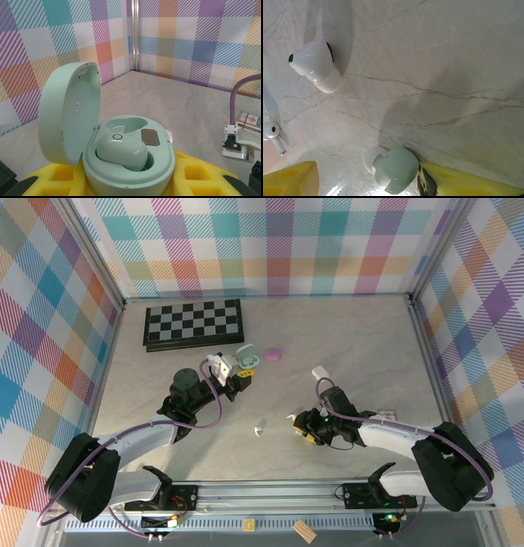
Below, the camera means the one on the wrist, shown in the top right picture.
| lateral correction for the loose mint earbud at (397, 170) | Right. |
| gripper-frame vertical shift to the loose mint earbud at (397, 170) | 0.3 in up. |
